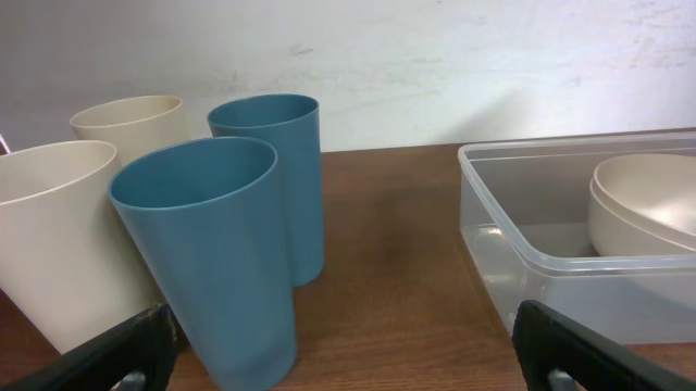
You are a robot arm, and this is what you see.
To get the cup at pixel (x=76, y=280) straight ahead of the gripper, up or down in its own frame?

It's down.

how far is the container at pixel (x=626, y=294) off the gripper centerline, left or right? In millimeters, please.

Close to 184 mm to the right.

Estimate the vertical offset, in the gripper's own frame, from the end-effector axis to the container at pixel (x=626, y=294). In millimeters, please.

Move the gripper 88 mm down.

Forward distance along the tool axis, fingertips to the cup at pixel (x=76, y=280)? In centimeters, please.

About 10.8 cm.

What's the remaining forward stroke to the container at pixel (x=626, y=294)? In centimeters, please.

Looks like 10.8 cm.

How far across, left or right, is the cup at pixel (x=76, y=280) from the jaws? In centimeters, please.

It comes to 17.6 cm to the left.

